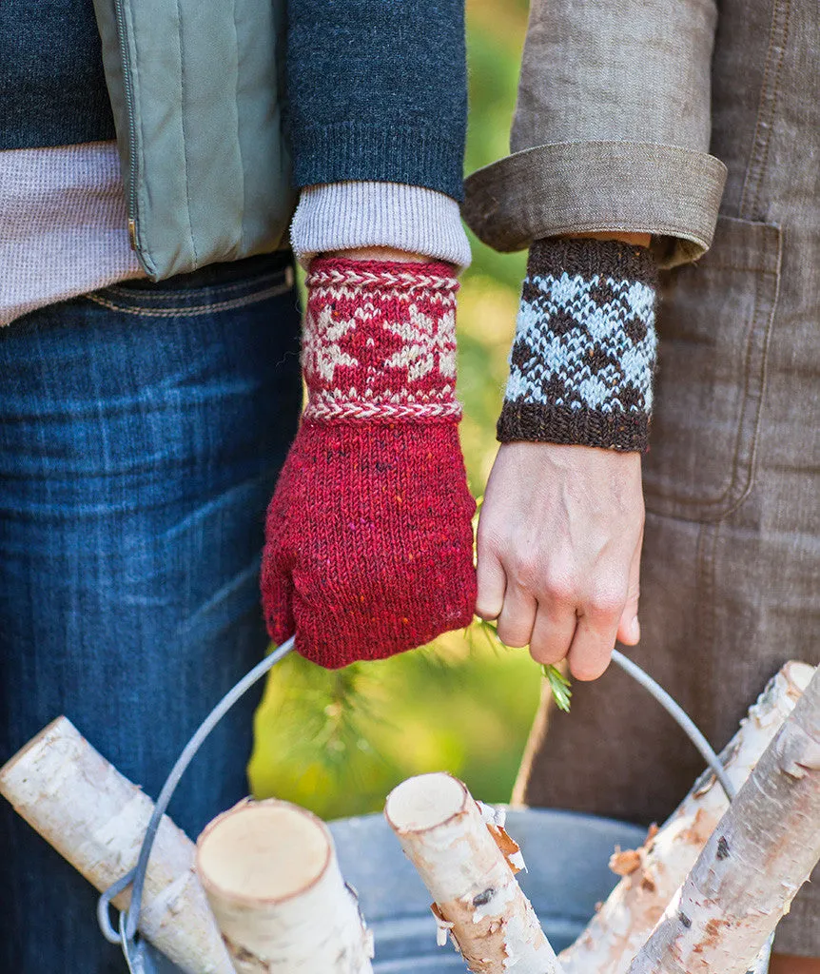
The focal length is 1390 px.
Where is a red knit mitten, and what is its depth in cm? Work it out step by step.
Location: (373, 472)
Endpoints: (359, 658), (387, 264)
Size in the image = √((387 - 359)² + (658 - 264)²) = 395 px
True size ≈ 20.0 cm
Depth = focal length · true size / size in the image = 1390 · 20.0 / 395 = 70.4 cm
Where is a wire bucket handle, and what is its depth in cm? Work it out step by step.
Location: (223, 709)
Endpoints: (101, 894), (666, 694)
Size in the image = √((666 - 101)² + (894 - 694)²) = 599 px
True size ≈ 31.1 cm
Depth = focal length · true size / size in the image = 1390 · 31.1 / 599 = 72.2 cm
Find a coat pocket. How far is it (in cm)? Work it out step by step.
Location: (711, 374)
Endpoints: (685, 517), (740, 222)
Size in the image = √((740 - 685)² + (517 - 222)²) = 300 px
True size ≈ 17.4 cm
Depth = focal length · true size / size in the image = 1390 · 17.4 / 300 = 80.6 cm
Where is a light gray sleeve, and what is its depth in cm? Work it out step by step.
Location: (378, 220)
Endpoints: (294, 216), (461, 226)
Size in the image = √((461 - 294)² + (226 - 216)²) = 167 px
True size ≈ 8.5 cm
Depth = focal length · true size / size in the image = 1390 · 8.5 / 167 = 70.7 cm
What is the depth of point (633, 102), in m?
0.73
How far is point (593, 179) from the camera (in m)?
0.73
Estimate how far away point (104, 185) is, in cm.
73.3
